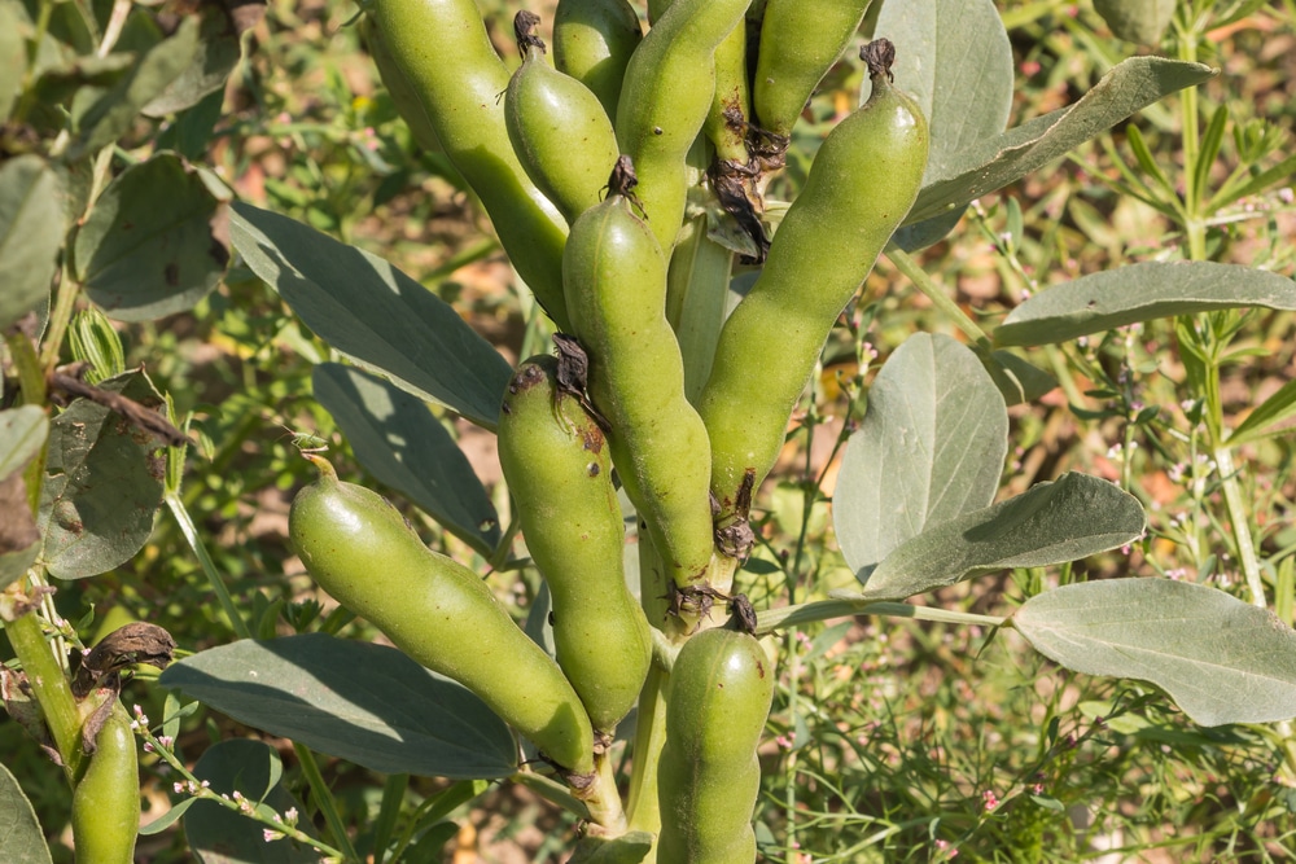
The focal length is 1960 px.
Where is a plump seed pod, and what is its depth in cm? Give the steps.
Location: (811, 280)
Endpoints: (722, 521), (893, 51)
Apparent size = √((893 − 722)² + (521 − 51)²) = 500 px
Real size ≈ 9.8 cm
Distance = focal length × real size ÷ apparent size = 1960 × 9.8 ÷ 500 = 38.4 cm
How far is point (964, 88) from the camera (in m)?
0.448
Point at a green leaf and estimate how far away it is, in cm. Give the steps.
Location: (351, 704)
Endpoints: (173, 665), (515, 748)
Apparent size = √((515 − 173)² + (748 − 665)²) = 352 px
Real size ≈ 7.6 cm
Distance = focal length × real size ÷ apparent size = 1960 × 7.6 ÷ 352 = 42.3 cm
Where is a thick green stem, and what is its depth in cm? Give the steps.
Location: (697, 299)
Endpoints: (695, 400), (700, 216)
Apparent size = √((700 − 695)² + (400 − 216)²) = 184 px
Real size ≈ 3.8 cm
Distance = focal length × real size ÷ apparent size = 1960 × 3.8 ÷ 184 = 40.5 cm
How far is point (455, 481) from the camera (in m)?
0.501
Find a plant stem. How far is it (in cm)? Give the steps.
Location: (859, 609)
Endpoints: (756, 614), (1005, 619)
Apparent size = √((1005 − 756)² + (619 − 614)²) = 249 px
Real size ≈ 5.2 cm
Distance = focal length × real size ÷ apparent size = 1960 × 5.2 ÷ 249 = 40.9 cm
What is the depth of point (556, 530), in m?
0.382
